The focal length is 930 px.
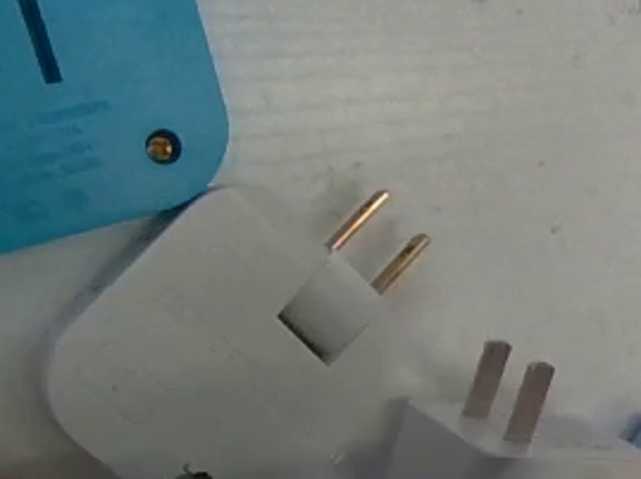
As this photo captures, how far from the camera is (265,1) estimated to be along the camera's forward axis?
0.19m

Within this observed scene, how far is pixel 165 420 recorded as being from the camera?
0.17 m

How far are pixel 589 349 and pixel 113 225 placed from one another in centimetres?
11.4

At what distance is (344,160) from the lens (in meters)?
0.19

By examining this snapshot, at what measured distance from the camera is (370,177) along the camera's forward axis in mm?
195

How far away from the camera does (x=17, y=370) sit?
0.17 m

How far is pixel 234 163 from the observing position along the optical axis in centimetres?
18.6

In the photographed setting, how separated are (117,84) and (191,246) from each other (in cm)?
2.9

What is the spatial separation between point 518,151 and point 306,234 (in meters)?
0.06

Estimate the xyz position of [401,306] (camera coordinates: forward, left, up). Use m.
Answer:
(0.199, -0.017, -0.014)

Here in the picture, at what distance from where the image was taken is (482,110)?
20.3 centimetres

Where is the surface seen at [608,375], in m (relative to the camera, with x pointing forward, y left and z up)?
(0.218, -0.070, -0.033)

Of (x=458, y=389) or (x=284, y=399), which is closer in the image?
(x=284, y=399)

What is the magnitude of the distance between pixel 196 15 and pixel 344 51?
36 mm

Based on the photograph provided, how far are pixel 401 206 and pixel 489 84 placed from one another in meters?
0.03

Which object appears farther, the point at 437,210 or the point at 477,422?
the point at 437,210

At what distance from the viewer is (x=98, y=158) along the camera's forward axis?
0.16 m

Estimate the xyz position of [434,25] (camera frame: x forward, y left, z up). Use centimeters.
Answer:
(19.9, -2.4, 4.5)

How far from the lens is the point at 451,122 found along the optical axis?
0.20 meters
